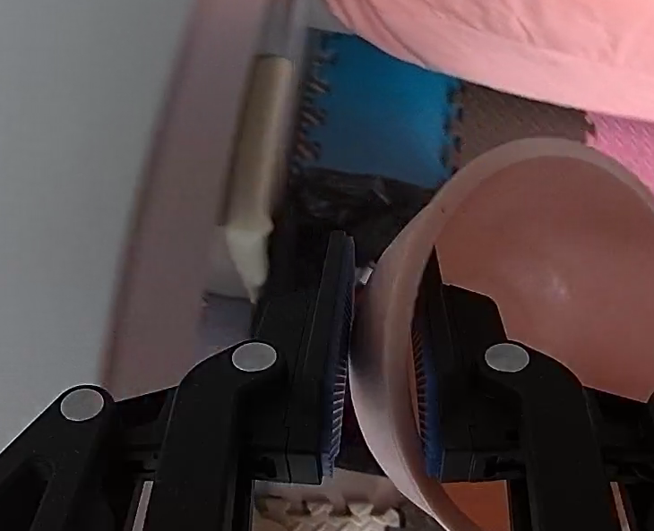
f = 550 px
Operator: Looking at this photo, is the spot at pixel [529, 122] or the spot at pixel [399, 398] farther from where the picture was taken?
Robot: The spot at pixel [529, 122]
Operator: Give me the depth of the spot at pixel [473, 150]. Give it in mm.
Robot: 982mm
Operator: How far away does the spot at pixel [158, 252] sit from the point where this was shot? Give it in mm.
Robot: 199mm
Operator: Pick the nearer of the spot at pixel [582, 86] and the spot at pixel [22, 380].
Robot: The spot at pixel [22, 380]
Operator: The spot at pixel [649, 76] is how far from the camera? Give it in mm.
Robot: 825mm
